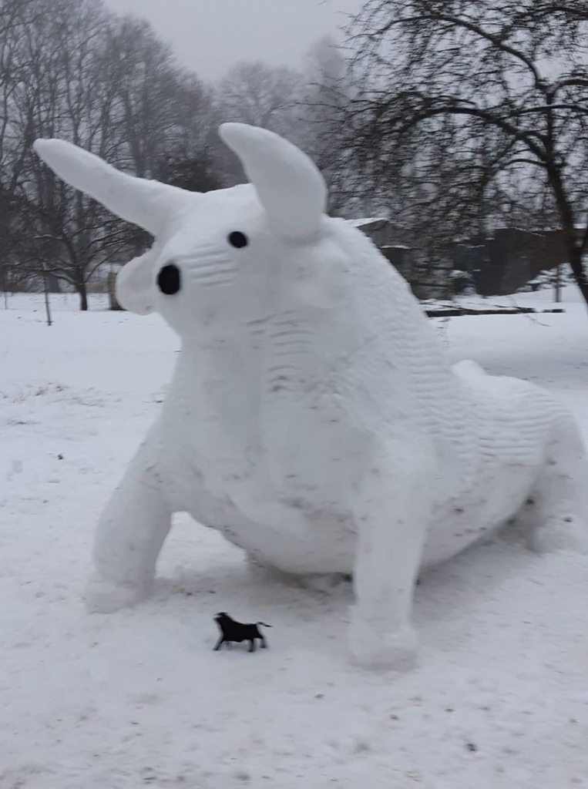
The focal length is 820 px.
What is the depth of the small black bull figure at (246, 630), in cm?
245.9
